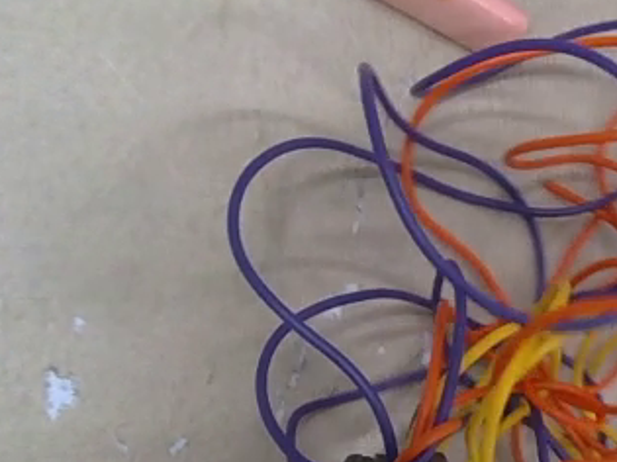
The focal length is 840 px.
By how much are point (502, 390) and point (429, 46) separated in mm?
73

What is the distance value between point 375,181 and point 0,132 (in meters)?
0.067

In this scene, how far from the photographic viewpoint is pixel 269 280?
0.165 m

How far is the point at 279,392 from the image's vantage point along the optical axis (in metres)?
0.164

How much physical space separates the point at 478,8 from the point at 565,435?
88 millimetres

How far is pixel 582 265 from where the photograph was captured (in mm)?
182

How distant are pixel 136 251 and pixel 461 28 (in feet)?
0.252

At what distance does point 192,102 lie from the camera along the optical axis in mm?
162

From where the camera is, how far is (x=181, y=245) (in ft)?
0.526

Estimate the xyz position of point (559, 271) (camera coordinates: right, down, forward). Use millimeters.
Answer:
(55, 9, 180)

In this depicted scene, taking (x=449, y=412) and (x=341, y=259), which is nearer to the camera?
(x=449, y=412)

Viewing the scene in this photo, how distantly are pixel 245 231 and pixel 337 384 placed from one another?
0.114 ft

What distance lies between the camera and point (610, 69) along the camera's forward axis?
16.9 cm

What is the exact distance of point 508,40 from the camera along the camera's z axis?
172 millimetres

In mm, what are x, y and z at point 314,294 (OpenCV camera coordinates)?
(2, 13, 166)

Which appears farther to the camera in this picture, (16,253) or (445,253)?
(445,253)

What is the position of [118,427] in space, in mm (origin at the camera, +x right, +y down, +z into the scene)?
(-34, 36, 156)

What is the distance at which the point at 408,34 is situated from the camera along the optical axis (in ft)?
0.571

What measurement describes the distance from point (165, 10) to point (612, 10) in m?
0.097

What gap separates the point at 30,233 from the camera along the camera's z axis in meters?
0.154
